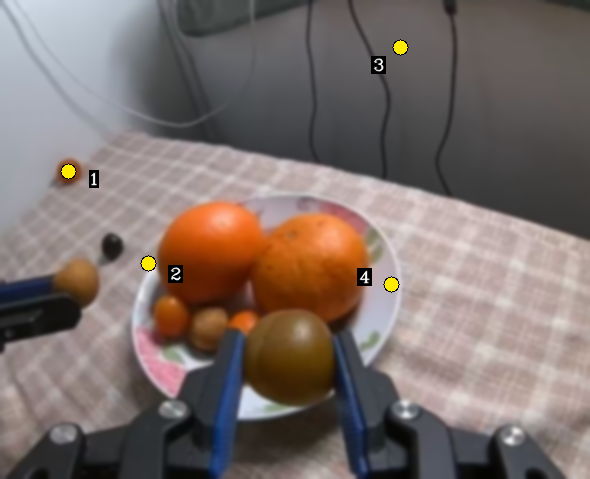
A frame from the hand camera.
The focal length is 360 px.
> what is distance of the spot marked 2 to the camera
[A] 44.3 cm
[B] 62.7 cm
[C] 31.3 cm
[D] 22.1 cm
[C]
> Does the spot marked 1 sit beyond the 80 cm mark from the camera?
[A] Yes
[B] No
[B]
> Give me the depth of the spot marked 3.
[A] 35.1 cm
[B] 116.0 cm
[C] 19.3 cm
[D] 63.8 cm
[A]
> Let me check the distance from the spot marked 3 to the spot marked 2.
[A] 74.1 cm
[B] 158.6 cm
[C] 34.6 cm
[C]
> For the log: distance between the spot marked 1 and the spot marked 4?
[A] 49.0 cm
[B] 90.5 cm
[A]
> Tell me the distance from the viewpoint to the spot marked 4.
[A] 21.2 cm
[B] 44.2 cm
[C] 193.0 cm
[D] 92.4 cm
[A]
